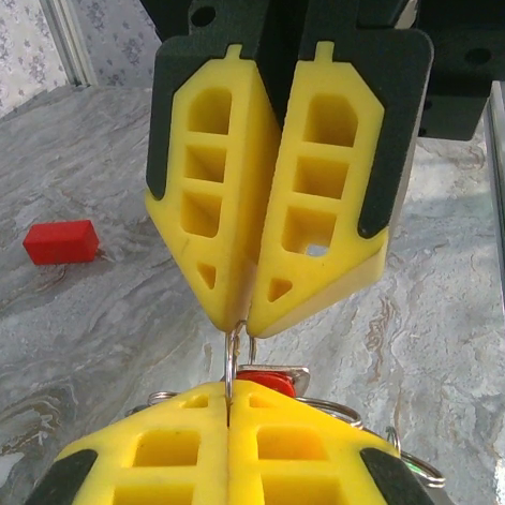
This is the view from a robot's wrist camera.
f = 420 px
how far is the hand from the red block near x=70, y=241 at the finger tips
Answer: 12.9 in.
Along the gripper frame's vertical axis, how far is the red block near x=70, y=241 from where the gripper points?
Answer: Down by 3.5 in.
